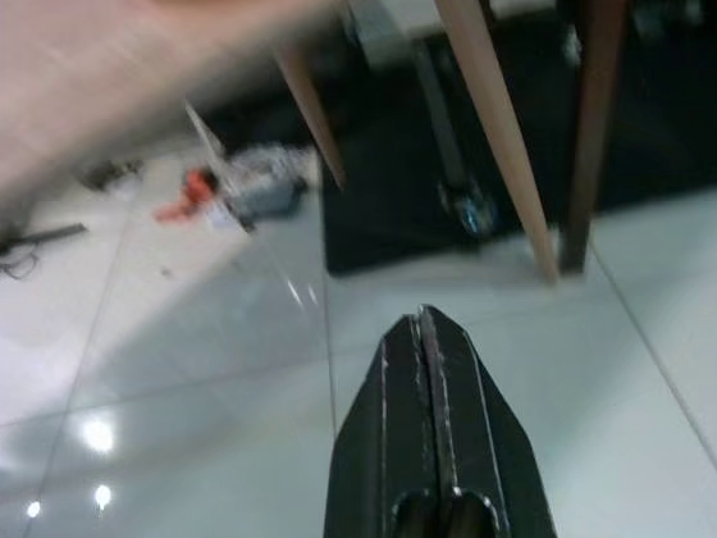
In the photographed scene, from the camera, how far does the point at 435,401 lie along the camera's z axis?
77 millimetres

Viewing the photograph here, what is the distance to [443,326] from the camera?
90 millimetres

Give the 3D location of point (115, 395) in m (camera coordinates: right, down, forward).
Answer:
(-0.446, 0.232, 0.976)

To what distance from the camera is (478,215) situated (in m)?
1.004

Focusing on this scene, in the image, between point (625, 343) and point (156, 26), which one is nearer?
point (156, 26)

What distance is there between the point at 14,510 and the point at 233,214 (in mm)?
701

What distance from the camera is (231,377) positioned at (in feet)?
3.097

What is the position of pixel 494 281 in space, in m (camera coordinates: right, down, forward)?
(0.248, 0.022, 0.948)

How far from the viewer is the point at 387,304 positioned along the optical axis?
97.4 centimetres

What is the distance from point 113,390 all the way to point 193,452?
233 mm

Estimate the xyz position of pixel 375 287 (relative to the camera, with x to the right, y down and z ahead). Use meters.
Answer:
(0.033, 0.035, 1.007)

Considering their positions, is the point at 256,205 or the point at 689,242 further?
the point at 256,205

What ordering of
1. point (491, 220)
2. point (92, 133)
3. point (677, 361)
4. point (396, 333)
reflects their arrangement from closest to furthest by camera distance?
1. point (396, 333)
2. point (92, 133)
3. point (677, 361)
4. point (491, 220)

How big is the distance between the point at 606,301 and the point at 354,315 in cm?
43.9

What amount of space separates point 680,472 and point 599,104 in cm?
50.1

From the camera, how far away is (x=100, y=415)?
956 millimetres

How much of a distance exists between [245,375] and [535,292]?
535 mm

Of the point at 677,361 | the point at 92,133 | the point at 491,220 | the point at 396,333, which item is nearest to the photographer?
the point at 396,333

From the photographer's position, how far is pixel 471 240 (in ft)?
3.327

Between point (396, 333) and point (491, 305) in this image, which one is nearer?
point (396, 333)

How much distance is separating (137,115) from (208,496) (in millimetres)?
687

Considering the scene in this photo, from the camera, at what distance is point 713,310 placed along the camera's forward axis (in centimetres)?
81.7

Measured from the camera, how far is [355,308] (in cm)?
98.5
